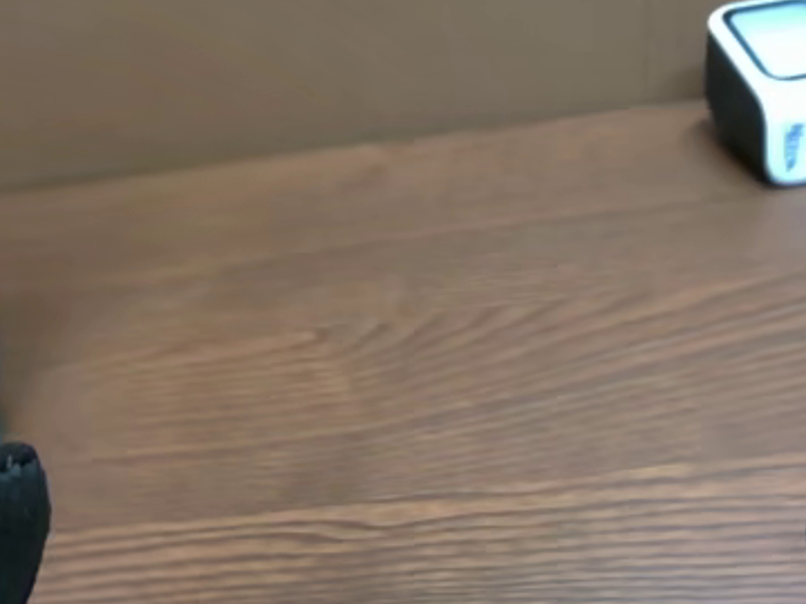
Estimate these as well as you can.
[request] Left of the end effector or right of it, where's the white scanner located at (804, 88)?
[reply] right
[request] How far does the TCP still need to travel forward to reach the level of the white scanner located at (804, 88)?
[reply] 37.3 cm
